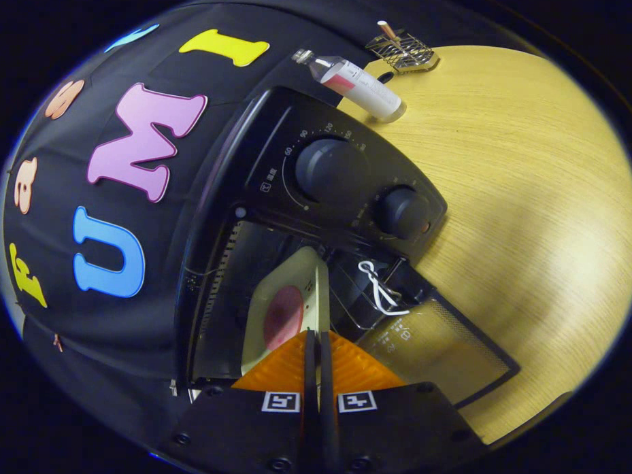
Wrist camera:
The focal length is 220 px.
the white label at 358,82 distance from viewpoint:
0.230 m
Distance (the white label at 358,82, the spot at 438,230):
0.246 m
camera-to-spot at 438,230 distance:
0.195 m
